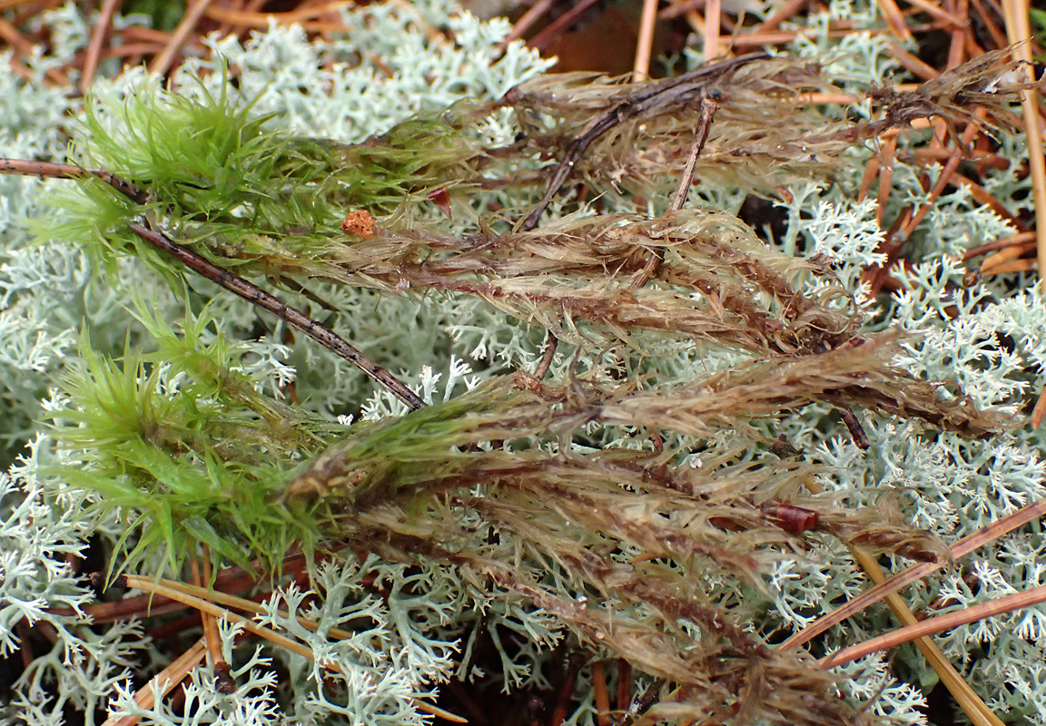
the dried moss frond at (607, 280) grasp width = 1 cm.
the dried moss frond at (607, 280) z-depth = 8 cm.
the thin woody stick at (279, 312) distance from lens = 9 cm.
